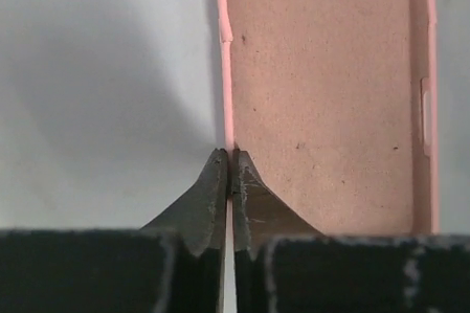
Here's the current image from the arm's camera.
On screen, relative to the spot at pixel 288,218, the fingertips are higher.
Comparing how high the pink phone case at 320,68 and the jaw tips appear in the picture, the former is higher.
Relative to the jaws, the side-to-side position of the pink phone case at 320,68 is 3.4 centimeters right.
